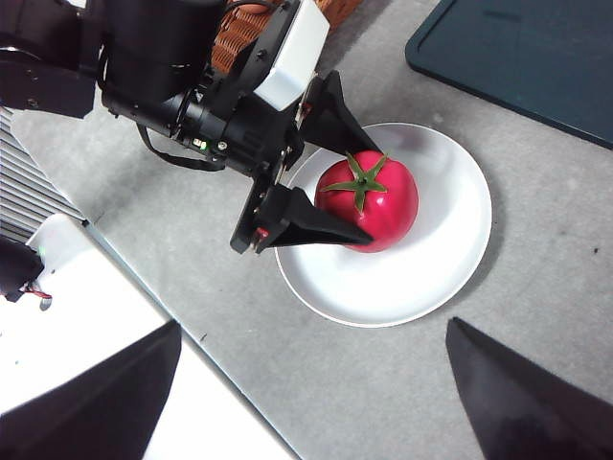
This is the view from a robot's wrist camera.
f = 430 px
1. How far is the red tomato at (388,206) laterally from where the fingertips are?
5.2 cm right
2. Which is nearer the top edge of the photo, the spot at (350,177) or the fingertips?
the spot at (350,177)
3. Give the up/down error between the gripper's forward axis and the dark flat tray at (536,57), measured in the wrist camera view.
7.4 cm up
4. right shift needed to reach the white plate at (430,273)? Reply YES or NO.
YES
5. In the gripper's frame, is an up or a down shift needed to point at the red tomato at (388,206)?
down
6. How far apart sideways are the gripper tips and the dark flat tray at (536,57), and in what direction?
19.2 cm right
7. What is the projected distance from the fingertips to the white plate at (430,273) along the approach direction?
~20.2 cm
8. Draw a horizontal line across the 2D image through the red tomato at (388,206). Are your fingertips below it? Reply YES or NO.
YES
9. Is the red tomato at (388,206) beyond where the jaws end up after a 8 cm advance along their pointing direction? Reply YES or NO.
YES
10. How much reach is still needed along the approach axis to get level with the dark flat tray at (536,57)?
~29.9 cm
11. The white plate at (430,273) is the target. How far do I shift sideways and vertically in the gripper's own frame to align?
9.2 cm right, 8.5 cm down
